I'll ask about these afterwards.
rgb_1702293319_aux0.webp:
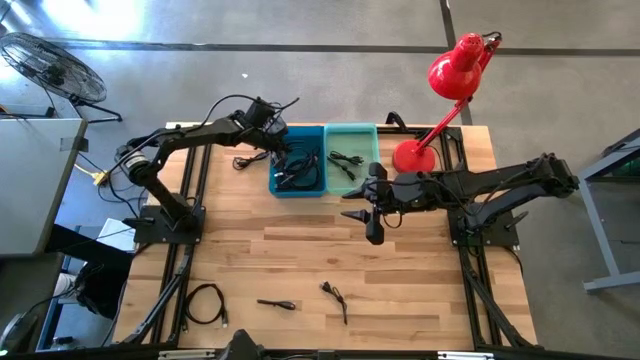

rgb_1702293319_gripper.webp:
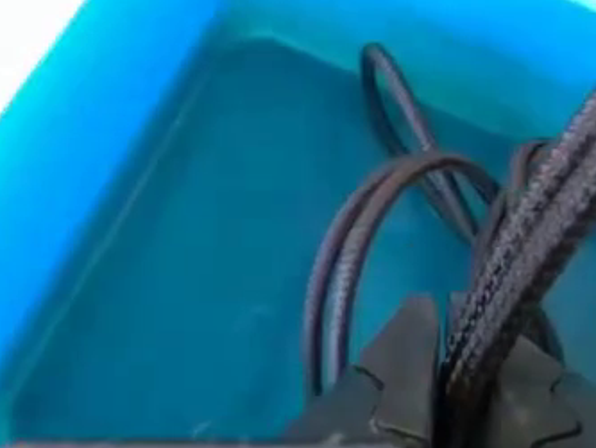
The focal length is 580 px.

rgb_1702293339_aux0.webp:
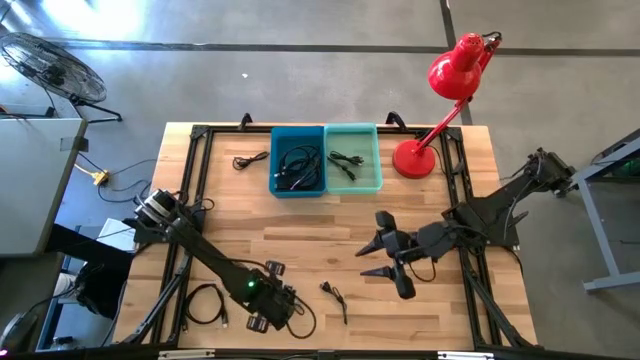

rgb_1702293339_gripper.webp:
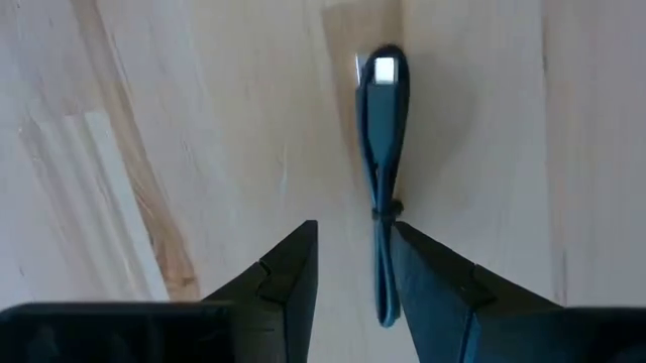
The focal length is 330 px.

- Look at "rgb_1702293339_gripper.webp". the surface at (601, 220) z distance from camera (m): 0.15
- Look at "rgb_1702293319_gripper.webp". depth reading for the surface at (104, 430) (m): 0.18
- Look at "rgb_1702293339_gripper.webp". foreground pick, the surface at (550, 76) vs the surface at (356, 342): surface at (550, 76)
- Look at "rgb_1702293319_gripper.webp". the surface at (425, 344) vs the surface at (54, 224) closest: surface at (425, 344)
